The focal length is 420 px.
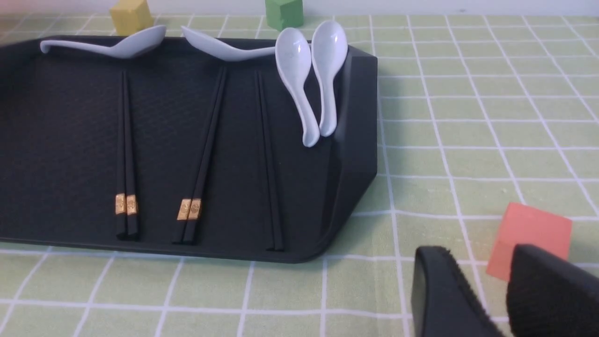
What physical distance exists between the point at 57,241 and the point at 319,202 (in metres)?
0.19

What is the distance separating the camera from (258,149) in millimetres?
376

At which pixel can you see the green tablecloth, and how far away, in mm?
(467,140), 387 mm

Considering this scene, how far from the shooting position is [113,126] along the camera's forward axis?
418mm

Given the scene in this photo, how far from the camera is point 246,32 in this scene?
1.853 feet

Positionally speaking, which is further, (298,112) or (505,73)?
(505,73)

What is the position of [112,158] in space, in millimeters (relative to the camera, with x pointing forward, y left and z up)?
(379, 174, 16)

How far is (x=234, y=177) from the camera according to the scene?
0.35m

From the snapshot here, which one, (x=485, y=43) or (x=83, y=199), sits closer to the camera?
(x=83, y=199)

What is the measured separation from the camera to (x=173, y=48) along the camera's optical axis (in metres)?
0.52

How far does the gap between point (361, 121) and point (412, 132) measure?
0.232ft

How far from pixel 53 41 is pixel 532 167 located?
546 millimetres

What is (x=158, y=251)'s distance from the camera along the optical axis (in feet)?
0.96

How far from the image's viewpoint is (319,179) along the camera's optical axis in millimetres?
346

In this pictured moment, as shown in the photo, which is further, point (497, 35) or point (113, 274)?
point (497, 35)

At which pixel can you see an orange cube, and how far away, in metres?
(528, 234), 0.265 metres

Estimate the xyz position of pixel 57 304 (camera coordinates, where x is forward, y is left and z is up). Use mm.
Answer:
(280, 165, -84)

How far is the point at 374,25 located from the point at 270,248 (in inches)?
15.73

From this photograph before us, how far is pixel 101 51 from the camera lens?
1.615 feet
